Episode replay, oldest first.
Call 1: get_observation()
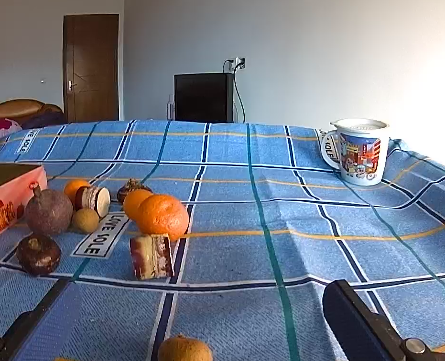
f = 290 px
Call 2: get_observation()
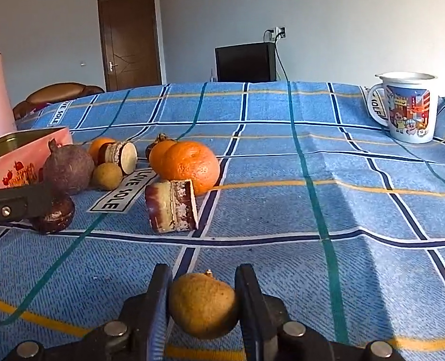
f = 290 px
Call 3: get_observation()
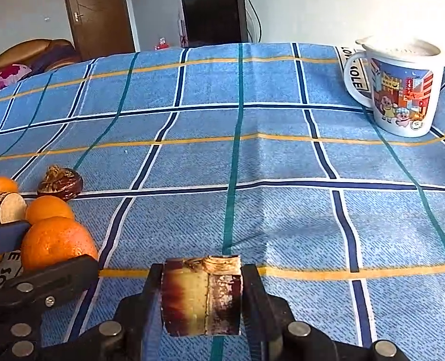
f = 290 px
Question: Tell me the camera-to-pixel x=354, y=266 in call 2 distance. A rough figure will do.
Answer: 14 cm

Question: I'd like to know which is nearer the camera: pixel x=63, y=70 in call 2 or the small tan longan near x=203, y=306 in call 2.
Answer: The small tan longan near x=203, y=306 in call 2

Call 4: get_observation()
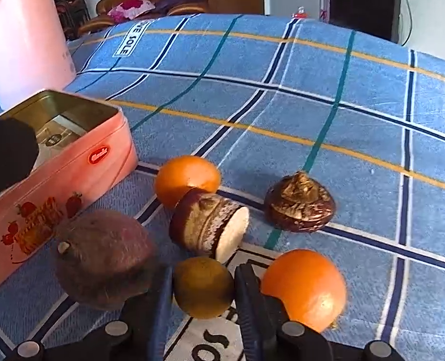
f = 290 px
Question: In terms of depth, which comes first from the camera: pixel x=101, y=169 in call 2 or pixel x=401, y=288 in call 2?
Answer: Pixel x=401, y=288 in call 2

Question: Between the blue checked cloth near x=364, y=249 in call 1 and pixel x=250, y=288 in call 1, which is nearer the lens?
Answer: Pixel x=250, y=288 in call 1

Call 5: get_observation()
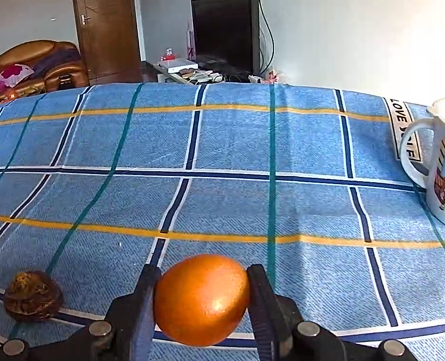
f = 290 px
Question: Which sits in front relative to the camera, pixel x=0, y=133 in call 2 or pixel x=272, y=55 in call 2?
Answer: Pixel x=0, y=133 in call 2

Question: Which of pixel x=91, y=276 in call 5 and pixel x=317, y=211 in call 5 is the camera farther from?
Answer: Pixel x=317, y=211 in call 5

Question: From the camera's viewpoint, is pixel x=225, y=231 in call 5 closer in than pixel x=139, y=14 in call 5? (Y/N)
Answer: Y

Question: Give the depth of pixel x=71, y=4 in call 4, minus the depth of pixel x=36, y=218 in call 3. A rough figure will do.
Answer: 285 cm

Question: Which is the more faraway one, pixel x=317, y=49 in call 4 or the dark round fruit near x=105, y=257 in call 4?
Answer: Pixel x=317, y=49 in call 4

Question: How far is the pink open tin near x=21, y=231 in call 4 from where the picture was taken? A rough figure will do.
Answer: 15 cm

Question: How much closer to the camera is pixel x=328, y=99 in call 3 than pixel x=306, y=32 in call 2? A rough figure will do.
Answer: 117 cm

